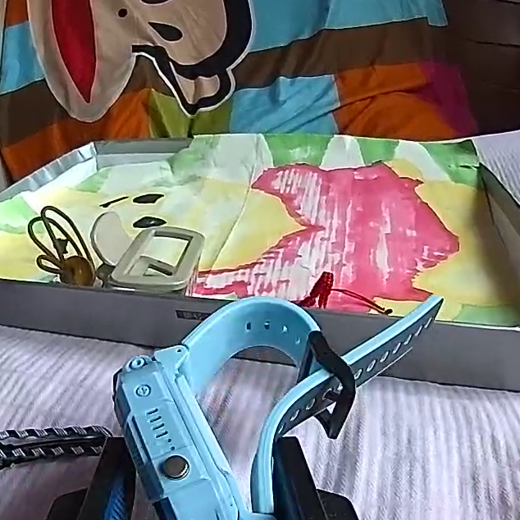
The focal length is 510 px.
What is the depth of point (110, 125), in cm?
121.7
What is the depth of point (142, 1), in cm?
125.6
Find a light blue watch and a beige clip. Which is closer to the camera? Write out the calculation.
Light blue watch: at (184, 428), depth ≈ 10.1 cm
Beige clip: at (151, 260), depth ≈ 24.0 cm
Comparison: 10.1 < 24.0
Answer: light blue watch
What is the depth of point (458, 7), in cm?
118.0
